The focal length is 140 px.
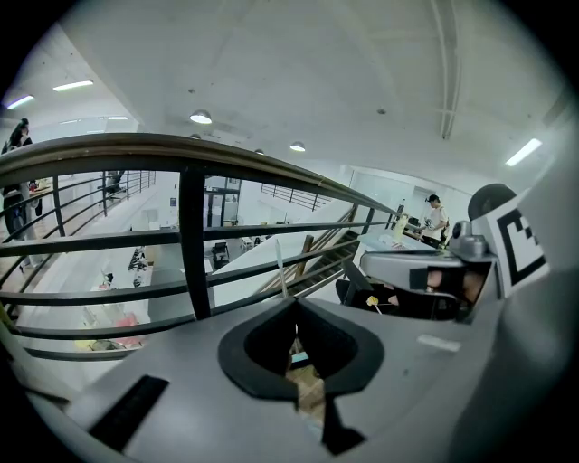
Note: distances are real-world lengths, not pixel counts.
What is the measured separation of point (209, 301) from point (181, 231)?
0.285 metres

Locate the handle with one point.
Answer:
(280, 268)

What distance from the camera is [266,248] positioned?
2541 mm

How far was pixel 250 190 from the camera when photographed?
647.2 cm

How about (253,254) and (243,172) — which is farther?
(253,254)

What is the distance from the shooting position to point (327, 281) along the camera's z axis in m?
1.199

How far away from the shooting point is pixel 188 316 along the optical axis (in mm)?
403

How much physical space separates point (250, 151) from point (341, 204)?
12.627 ft

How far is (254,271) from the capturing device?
527 millimetres

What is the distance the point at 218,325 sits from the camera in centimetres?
6.1

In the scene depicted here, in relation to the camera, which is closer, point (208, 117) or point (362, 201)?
point (362, 201)

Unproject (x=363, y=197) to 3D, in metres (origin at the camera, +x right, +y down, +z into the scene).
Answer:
(0.504, -0.240, 0.893)

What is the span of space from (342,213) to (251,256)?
2657mm

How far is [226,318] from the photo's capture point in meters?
0.069

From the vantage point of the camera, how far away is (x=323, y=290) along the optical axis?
3.553ft

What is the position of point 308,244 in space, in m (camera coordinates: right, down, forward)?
(0.387, 0.302, 3.097)

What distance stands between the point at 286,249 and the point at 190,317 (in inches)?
96.13

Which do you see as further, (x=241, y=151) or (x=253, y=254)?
(x=253, y=254)
